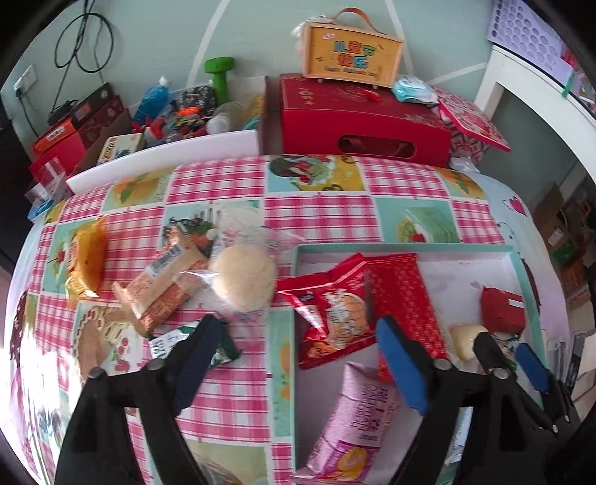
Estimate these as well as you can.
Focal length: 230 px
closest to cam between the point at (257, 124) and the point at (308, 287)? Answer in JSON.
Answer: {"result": "point at (308, 287)"}
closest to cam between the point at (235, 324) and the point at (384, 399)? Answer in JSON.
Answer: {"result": "point at (384, 399)"}
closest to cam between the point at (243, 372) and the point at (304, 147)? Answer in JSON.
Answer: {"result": "point at (243, 372)"}
